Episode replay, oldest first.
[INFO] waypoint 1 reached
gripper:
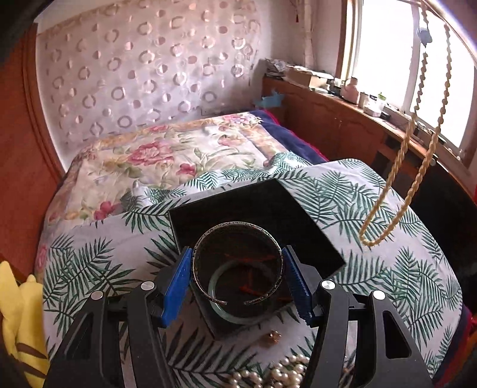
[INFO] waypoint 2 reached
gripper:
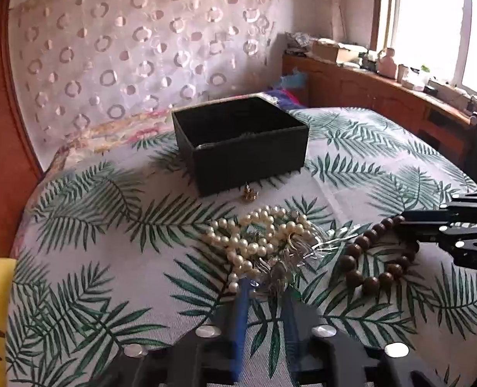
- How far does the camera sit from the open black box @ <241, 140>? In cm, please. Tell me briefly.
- 22.0cm, roughly.
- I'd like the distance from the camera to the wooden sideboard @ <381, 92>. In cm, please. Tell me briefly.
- It's 121.2cm away.
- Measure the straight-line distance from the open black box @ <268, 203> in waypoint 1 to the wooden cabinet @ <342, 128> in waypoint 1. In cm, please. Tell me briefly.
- My estimate is 136.6cm.
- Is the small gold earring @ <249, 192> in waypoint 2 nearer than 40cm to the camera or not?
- yes
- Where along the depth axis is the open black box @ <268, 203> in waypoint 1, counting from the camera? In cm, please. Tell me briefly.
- 21.9cm, roughly.
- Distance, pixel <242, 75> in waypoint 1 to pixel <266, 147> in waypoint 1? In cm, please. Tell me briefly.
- Straight line: 132.0cm.
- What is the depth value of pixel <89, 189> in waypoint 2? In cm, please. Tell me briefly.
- Close to 27.8cm.
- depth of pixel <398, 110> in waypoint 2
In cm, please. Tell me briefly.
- Roughly 114.0cm from the viewpoint.
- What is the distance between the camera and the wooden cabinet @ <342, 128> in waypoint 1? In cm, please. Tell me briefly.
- Estimated at 117.7cm.
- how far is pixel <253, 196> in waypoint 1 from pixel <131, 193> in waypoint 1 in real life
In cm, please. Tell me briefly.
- Approximately 52.2cm.
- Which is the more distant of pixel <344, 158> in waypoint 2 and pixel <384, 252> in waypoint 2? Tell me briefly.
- Pixel <344, 158> in waypoint 2, it's more distant.
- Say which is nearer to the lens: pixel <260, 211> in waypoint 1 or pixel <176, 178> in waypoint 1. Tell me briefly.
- Going with pixel <260, 211> in waypoint 1.
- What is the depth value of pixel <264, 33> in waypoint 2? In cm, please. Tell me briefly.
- Somewhere near 183.8cm.
